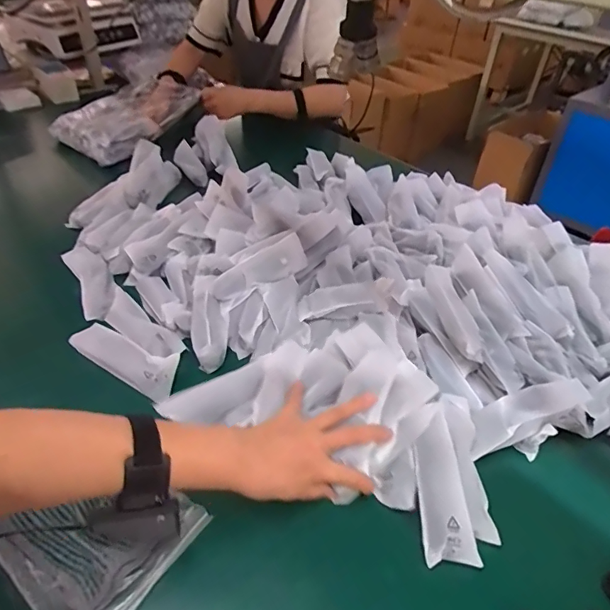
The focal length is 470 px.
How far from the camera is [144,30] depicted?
1.498 metres

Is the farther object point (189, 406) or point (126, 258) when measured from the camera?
point (126, 258)

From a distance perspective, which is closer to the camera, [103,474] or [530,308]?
[103,474]

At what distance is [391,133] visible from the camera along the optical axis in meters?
2.550

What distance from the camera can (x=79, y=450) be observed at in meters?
0.351

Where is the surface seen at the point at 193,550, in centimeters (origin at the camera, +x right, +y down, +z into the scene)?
(-10.4, 22.8, 43.6)

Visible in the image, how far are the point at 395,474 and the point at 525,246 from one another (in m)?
0.429

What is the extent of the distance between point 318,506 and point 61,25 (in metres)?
1.488

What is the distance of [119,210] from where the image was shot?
2.767ft

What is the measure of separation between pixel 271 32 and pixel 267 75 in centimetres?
10.7

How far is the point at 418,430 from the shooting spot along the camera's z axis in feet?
1.635

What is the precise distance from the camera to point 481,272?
67.4cm

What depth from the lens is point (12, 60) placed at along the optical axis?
1334mm

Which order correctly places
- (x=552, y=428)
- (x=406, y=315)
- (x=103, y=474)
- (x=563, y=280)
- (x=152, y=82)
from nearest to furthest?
(x=103, y=474), (x=552, y=428), (x=406, y=315), (x=563, y=280), (x=152, y=82)

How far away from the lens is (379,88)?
2611mm

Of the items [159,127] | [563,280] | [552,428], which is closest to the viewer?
[552,428]

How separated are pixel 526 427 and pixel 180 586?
15.20 inches

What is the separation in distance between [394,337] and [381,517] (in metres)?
0.210

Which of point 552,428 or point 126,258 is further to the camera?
point 126,258

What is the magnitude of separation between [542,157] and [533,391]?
1952mm

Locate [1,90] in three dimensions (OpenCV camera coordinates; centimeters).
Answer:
(-82.2, -58.1, 127.2)

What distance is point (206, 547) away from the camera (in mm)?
440

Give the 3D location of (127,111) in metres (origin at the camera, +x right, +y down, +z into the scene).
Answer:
(-0.407, -0.442, 1.075)
